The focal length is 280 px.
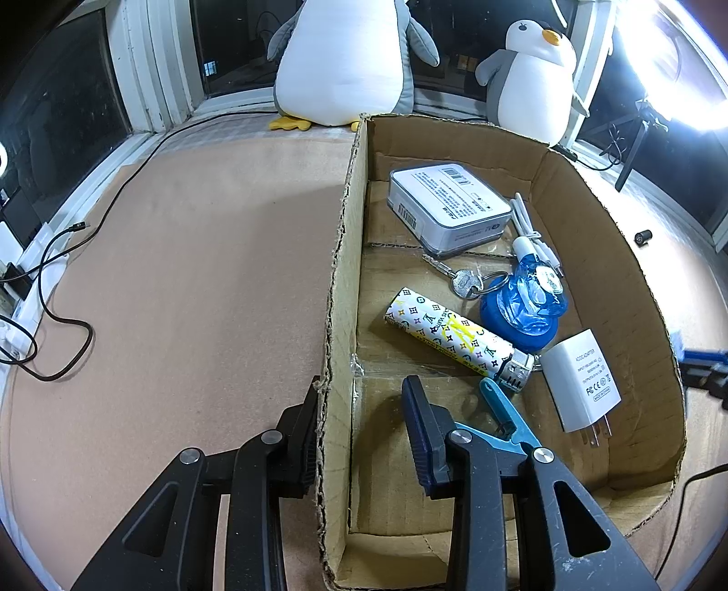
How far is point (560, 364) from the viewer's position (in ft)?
0.374

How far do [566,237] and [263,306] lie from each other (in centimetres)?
22.4

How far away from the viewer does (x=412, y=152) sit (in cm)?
19.8

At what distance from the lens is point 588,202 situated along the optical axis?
0.144 m

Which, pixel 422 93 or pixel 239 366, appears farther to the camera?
pixel 422 93

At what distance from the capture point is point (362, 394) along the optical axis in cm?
12.9

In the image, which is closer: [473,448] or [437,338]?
[473,448]

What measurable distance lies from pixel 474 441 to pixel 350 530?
7.4 centimetres

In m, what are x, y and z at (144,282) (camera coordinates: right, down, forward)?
(-0.169, -0.021, 0.164)

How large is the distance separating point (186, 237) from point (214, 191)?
0.205ft

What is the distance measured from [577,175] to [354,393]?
0.731 feet

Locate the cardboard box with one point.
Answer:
[339, 282]

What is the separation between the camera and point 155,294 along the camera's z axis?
6.26 inches

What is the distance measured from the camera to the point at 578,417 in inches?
3.94

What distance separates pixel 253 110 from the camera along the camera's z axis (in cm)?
34.2

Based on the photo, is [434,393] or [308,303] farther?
[308,303]

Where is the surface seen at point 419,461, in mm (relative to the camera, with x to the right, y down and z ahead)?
(17, 48, 78)

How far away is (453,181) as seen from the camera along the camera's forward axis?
17.8 centimetres
